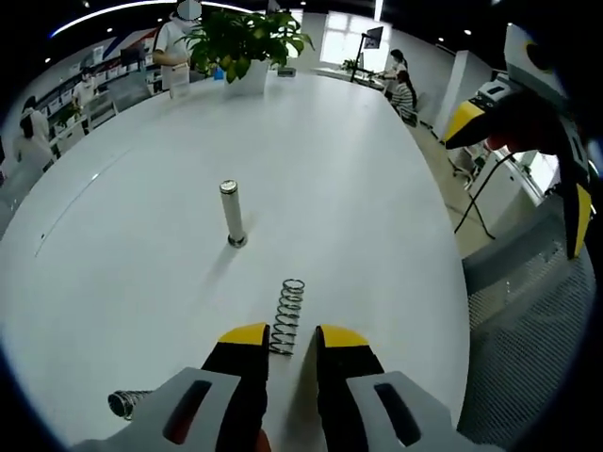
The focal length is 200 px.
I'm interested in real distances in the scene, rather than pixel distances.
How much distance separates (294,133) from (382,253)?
0.834 feet

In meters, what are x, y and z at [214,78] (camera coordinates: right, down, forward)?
(-0.507, -0.964, 0.869)

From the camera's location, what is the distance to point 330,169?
248mm

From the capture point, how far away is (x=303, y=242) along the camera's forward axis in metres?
0.168

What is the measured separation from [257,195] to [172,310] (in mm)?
136

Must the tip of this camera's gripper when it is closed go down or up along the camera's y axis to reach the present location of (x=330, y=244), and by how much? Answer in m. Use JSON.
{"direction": "up", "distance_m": 0.050}

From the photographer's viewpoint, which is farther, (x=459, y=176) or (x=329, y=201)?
(x=459, y=176)

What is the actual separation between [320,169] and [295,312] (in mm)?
183

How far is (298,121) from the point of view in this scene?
36.0 centimetres

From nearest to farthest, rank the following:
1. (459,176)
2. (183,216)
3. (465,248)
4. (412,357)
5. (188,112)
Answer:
(412,357) < (183,216) < (188,112) < (465,248) < (459,176)

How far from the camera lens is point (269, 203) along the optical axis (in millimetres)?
194

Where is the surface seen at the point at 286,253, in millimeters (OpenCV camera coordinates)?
(-8, 15, 159)

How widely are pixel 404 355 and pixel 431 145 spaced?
13.546 ft

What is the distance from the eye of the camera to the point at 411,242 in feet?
0.600

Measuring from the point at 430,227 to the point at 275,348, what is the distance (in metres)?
0.214

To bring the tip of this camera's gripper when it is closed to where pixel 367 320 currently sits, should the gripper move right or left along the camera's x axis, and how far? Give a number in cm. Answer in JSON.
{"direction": "right", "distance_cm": 4.9}

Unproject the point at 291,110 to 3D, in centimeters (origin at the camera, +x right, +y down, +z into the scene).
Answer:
(-1.2, -29.7, 41.1)

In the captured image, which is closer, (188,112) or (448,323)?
(448,323)

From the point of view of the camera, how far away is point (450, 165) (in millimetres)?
2429

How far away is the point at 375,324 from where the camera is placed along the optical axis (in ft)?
0.419

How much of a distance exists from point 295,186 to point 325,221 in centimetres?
5.7

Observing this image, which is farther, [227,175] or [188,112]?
[188,112]

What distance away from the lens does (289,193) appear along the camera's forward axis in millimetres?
207

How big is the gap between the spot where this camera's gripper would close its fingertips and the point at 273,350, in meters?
0.024

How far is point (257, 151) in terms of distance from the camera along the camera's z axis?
26.0 centimetres

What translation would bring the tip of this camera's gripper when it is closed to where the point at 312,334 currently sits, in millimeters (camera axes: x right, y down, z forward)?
(7, 8, 5)

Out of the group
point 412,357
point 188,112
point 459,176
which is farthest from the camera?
point 459,176
